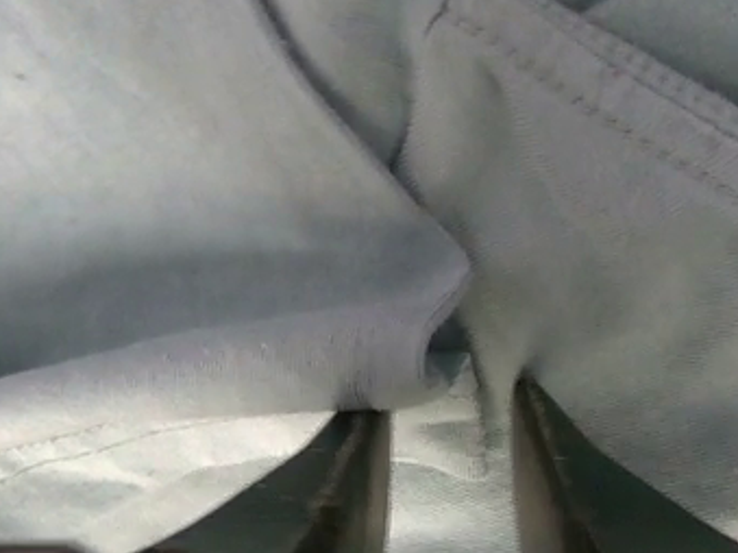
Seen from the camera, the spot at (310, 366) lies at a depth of 13.8 cm.
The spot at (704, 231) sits 10.4 cm from the camera.
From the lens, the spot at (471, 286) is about 12.9 cm away.
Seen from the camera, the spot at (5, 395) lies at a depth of 17.5 cm.
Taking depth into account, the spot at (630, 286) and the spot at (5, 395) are 12.5 cm apart.
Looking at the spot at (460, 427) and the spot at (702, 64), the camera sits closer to the spot at (702, 64).
